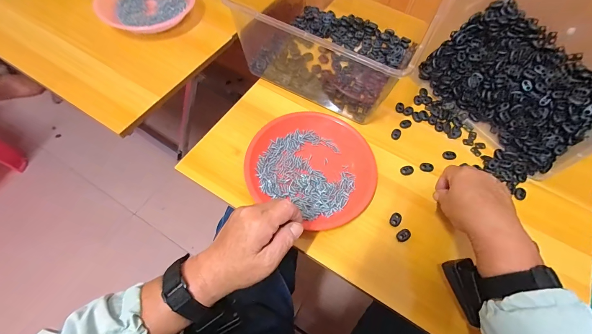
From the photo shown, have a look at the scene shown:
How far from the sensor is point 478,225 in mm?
314

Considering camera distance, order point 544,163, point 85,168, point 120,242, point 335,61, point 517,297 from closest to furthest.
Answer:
point 517,297, point 544,163, point 335,61, point 120,242, point 85,168

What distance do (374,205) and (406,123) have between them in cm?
16.8

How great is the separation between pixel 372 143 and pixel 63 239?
1.290m

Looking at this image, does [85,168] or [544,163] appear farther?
[85,168]

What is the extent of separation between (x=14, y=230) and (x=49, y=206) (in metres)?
0.166

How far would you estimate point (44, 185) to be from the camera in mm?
979

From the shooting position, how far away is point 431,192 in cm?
43.6

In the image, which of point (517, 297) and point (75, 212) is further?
point (75, 212)

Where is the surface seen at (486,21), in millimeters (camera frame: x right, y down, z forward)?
(336, -257, 485)

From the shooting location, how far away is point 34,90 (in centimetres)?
111.7

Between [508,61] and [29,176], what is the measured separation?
4.549 ft

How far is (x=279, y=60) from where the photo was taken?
0.527 m

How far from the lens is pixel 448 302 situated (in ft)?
1.198

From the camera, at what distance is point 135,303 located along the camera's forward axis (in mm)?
276

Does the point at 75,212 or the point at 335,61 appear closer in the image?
the point at 335,61

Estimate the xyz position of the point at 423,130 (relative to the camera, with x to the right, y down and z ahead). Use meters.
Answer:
(0.227, -0.065, 0.487)

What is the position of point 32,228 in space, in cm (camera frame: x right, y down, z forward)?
(-100.9, 23.6, 105.2)

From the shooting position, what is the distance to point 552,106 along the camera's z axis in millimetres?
451

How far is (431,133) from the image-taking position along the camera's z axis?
0.485m

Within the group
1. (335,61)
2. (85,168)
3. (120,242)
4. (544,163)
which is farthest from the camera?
(85,168)

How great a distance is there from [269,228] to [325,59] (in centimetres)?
39.6

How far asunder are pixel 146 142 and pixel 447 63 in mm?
1006
